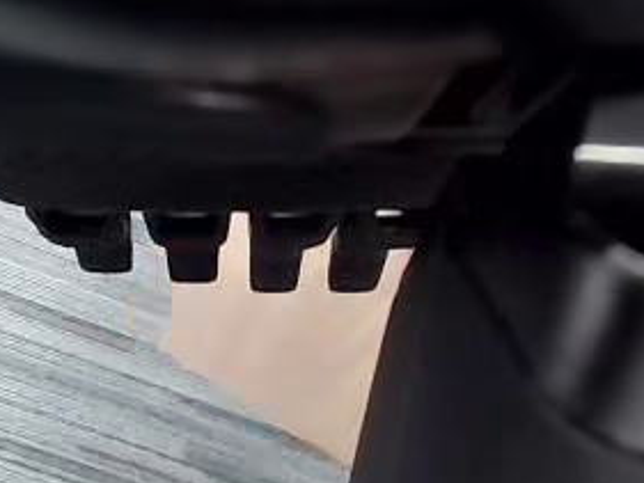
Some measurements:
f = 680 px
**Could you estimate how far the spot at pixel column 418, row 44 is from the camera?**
Approximately 0.051 meters.

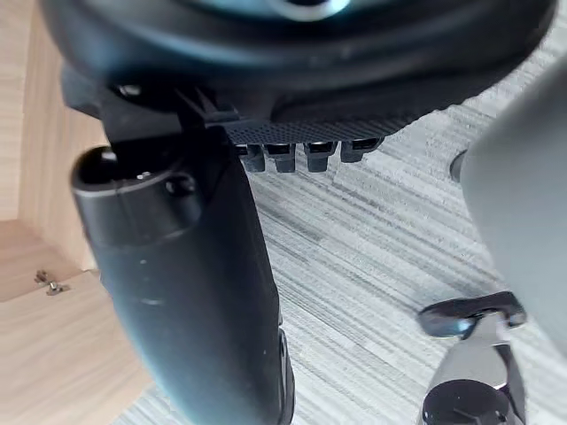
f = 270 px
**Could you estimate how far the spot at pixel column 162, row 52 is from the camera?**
Approximately 0.043 meters.

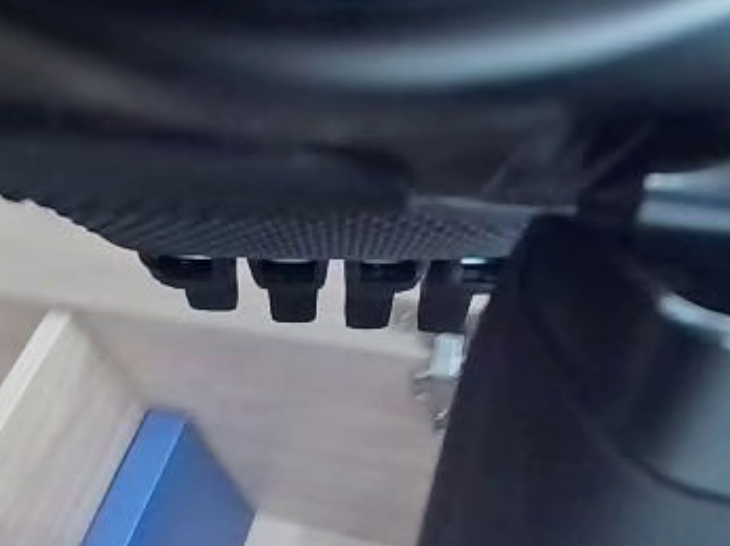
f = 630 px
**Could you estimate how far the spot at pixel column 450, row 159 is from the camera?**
Approximately 0.052 meters.

